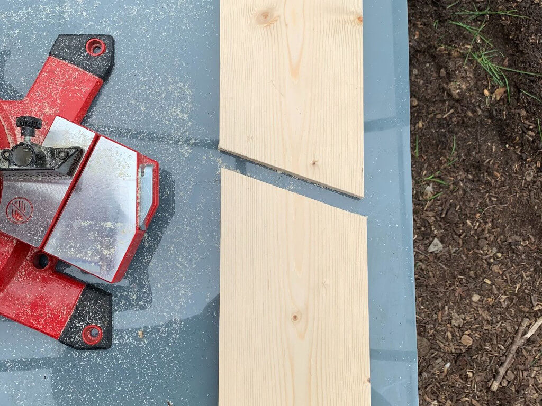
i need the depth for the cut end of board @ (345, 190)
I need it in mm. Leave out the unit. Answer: 750
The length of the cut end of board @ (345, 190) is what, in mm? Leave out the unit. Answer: 200
